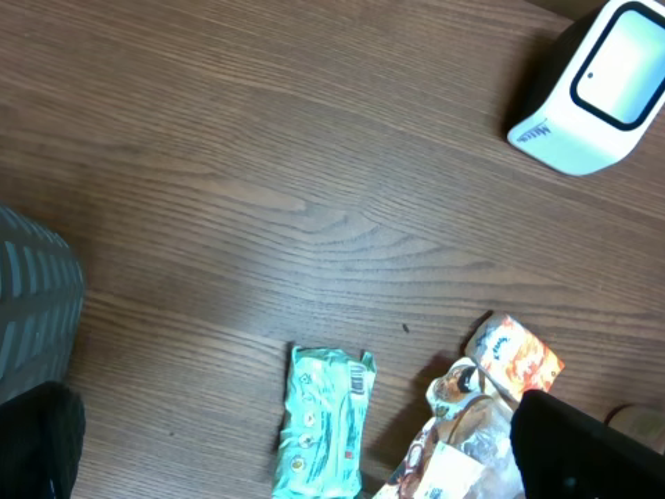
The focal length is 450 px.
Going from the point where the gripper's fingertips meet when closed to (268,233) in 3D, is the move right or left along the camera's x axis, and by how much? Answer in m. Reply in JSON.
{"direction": "left", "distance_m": 0.047}

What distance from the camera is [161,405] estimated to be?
36.0 centimetres

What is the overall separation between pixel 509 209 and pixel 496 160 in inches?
1.92

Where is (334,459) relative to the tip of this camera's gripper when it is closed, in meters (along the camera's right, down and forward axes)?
(0.011, 0.132, 0.262)

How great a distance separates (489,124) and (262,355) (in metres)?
0.302

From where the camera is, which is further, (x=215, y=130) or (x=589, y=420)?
(x=215, y=130)

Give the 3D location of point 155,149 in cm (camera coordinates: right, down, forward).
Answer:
(-14.9, -8.5, 36.7)

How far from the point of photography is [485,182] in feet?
1.436

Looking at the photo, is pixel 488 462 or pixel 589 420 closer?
pixel 589 420

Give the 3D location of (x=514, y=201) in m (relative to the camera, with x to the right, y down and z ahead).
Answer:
(0.172, -0.046, 0.444)

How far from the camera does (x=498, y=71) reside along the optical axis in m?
0.445

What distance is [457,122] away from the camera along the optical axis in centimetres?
43.3

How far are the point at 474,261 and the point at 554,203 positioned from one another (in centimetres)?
10.3

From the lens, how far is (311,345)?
0.392 meters

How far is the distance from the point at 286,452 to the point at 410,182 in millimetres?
258

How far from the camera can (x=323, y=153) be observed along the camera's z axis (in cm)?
40.1

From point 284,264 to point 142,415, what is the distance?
0.564 ft

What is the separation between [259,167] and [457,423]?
0.894 ft

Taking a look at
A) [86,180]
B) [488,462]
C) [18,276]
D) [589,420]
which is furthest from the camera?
[488,462]

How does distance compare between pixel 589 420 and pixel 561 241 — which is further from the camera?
pixel 561 241

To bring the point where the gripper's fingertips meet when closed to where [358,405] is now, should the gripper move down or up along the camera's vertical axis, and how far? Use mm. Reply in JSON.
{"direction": "down", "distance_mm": 92}

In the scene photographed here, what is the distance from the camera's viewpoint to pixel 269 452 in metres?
0.381

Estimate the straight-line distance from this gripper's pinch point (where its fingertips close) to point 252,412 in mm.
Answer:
308

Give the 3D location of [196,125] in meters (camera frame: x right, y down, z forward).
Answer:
(-0.117, -0.106, 0.375)

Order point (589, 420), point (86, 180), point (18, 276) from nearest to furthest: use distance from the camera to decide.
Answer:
point (589, 420)
point (18, 276)
point (86, 180)

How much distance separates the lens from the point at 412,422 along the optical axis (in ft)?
1.352

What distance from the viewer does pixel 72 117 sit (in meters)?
0.352
